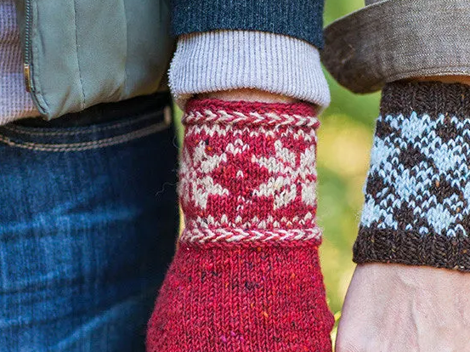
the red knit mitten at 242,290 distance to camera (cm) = 70.3
